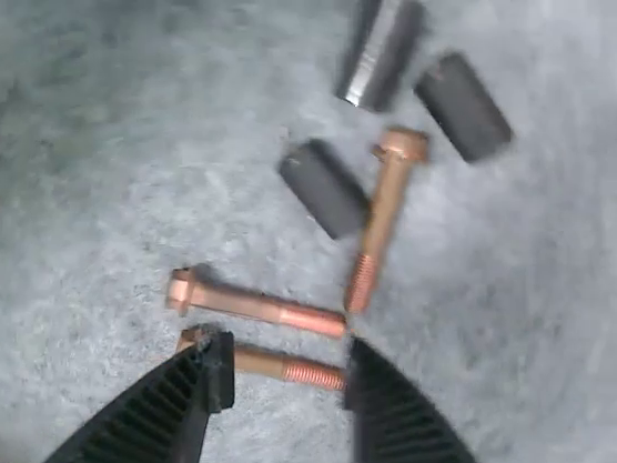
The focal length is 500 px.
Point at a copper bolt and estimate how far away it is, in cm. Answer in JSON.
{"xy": [403, 147], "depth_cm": 17.0}
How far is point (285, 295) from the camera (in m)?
0.21
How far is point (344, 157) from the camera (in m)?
0.19
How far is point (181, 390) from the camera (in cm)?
11.2
